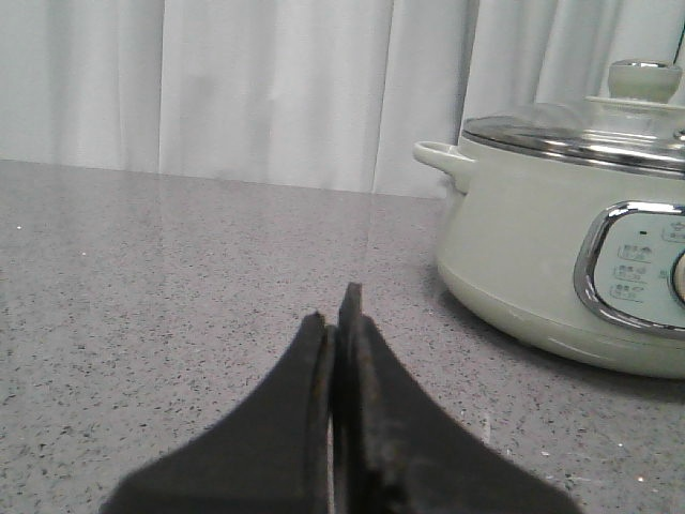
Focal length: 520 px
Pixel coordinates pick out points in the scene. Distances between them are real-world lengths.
(1) How far is point (x=298, y=339) to point (x=51, y=19)?
Solution: about 29.8 inches
(2) Give the 3D distance separating point (x=612, y=292) and point (x=440, y=91).
Solution: about 19.9 inches
(3) distance camera point (x=298, y=339)
Solution: about 4.3 inches
(4) If I drew a straight line from point (x=622, y=466) to point (x=346, y=348), how long would it be?
Solution: about 8.3 inches
